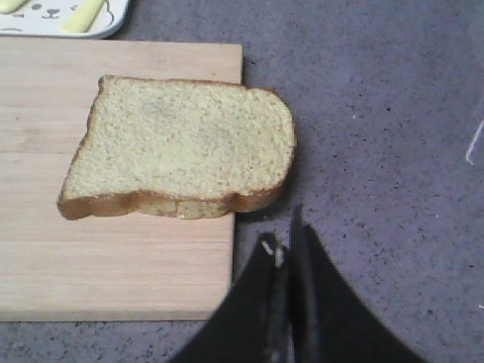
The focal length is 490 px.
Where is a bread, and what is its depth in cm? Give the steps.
Pixel: (183, 147)
Opposite edges: (78, 146), (293, 159)
Apparent size = √((293 - 78)² + (159 - 146)²) = 215 px
Real size ≈ 14.1 cm
Depth = focal length × real size / apparent size = 490 × 14.1 / 215 = 32.1 cm
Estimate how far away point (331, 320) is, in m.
0.08
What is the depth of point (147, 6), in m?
0.49
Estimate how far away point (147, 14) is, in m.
0.48
